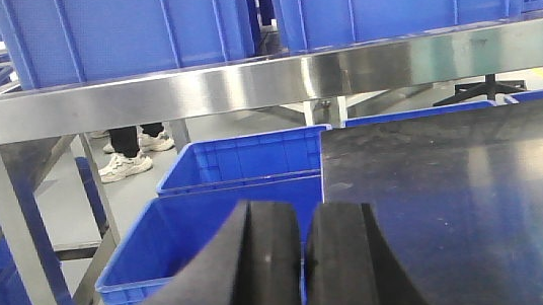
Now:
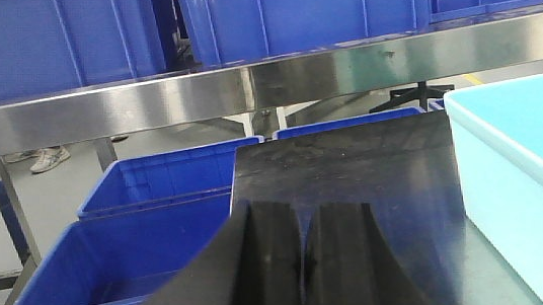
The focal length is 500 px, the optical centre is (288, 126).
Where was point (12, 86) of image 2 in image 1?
[115, 66]
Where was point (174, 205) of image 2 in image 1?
[246, 187]
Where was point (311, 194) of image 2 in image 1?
[402, 177]
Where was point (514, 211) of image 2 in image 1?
out of view
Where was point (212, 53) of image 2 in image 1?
[299, 38]
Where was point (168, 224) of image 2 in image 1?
hidden
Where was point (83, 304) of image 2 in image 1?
[161, 275]
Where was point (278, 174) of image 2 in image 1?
[365, 158]
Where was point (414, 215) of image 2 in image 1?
[514, 202]
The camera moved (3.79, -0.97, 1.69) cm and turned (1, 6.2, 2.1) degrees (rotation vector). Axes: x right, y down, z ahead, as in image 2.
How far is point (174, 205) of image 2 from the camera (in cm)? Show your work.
In image 1: (246, 187)
Lens distortion: small
With the camera's turn undone = (246, 187) rotated by (-1, -6.2, -2.1) degrees = (193, 199)
Parallax in x = 193 − 174 = 19 px
Pixels from centre = 193 − 288 = -95 px
Depth = (focal length × move right − pixels from centre × move ahead) / parallax = (500 × 3.79 − (-95) × 1.69) / 19 = (1895 − (-160.55)) / 19 = 2055.55 / 19 = 108.2 cm
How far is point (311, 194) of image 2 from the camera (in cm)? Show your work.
In image 1: (402, 177)
Lens distortion: small
With the camera's turn undone = (402, 177) rotated by (-1, -6.2, -2.1) degrees = (348, 182)
Parallax in x = 348 − 311 = 37 px
Pixels from centre = 348 − 288 = 60 px
Depth = (focal length × move right − pixels from centre × move ahead) / parallax = (500 × 3.79 − 60 × 1.69) / 37 = (1895 − 101.4) / 37 = 1793.6 / 37 = 48.5 cm
